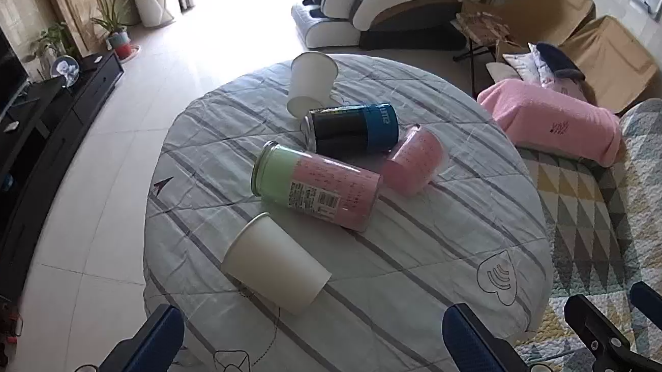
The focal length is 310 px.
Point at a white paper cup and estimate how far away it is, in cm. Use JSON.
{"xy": [275, 266], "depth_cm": 27.5}
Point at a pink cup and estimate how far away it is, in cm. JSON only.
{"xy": [412, 159], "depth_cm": 34.1}
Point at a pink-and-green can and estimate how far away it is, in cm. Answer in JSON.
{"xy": [318, 192], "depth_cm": 31.6}
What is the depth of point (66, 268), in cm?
105.2
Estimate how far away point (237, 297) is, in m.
0.31
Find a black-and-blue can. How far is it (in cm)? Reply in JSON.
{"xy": [354, 128], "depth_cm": 36.5}
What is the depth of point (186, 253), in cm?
33.6
